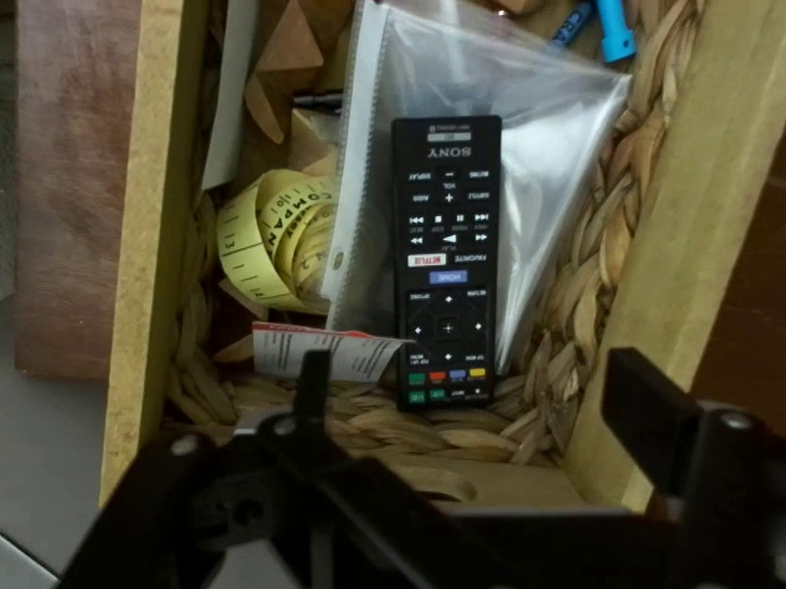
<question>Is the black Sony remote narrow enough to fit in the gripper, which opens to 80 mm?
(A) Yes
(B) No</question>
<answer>(A)</answer>
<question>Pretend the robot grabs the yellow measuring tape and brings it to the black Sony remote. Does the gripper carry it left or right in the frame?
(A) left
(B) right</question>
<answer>(B)</answer>
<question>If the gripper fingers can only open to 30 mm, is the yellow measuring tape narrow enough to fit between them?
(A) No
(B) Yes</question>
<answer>(A)</answer>
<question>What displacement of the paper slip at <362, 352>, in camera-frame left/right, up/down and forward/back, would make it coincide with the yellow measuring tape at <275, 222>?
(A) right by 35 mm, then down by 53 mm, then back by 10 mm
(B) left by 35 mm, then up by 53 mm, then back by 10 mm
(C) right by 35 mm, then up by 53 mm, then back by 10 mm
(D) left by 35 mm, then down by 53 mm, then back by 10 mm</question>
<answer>(B)</answer>
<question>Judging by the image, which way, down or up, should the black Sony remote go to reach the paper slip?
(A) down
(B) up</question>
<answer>(A)</answer>
